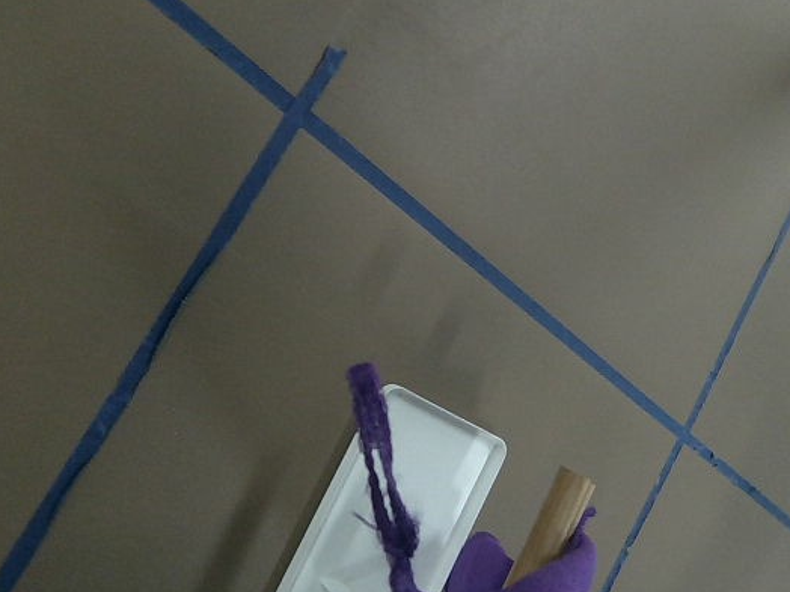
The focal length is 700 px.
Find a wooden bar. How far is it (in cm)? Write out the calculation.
Pixel: (557, 512)
Edges: (532, 524), (566, 540)
Apparent size = sqrt((566 - 532)^2 + (540 - 524)^2) = 38 px
Physical size ≈ 1.7 cm
Depth = focal length * physical size / apparent size = 700 * 1.7 / 38 = 31.3 cm
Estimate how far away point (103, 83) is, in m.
0.308
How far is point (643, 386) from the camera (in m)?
0.540
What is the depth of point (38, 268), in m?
0.308
